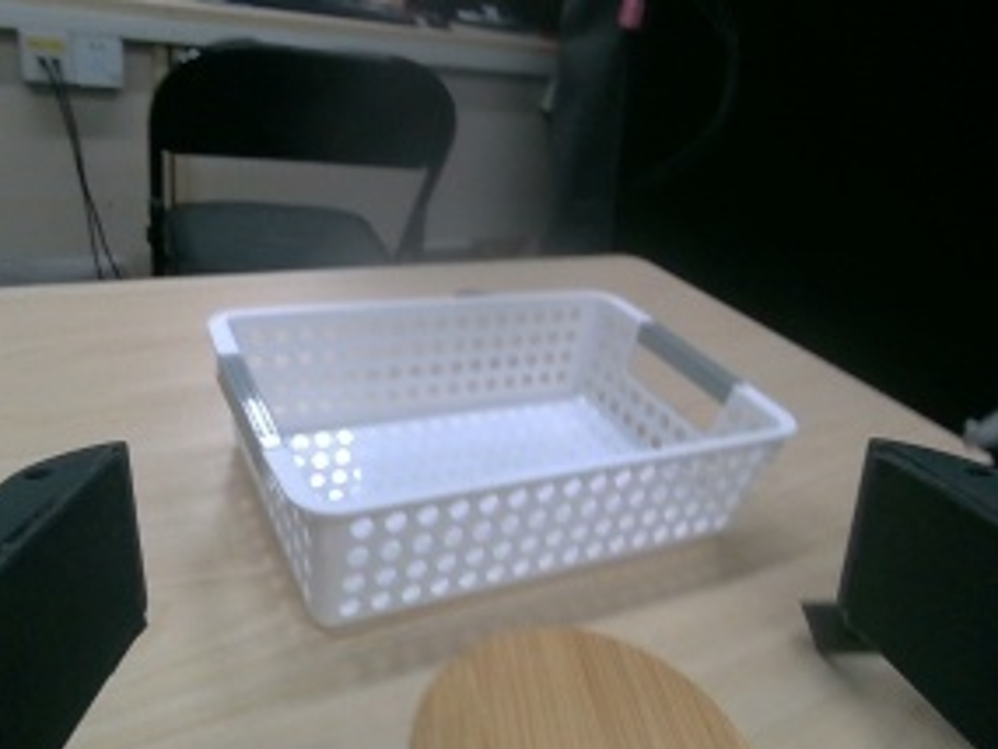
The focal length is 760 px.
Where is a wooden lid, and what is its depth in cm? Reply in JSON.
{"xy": [590, 743], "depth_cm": 14.4}
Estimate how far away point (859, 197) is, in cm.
114.1
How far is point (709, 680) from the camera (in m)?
0.326
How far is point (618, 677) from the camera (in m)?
0.158
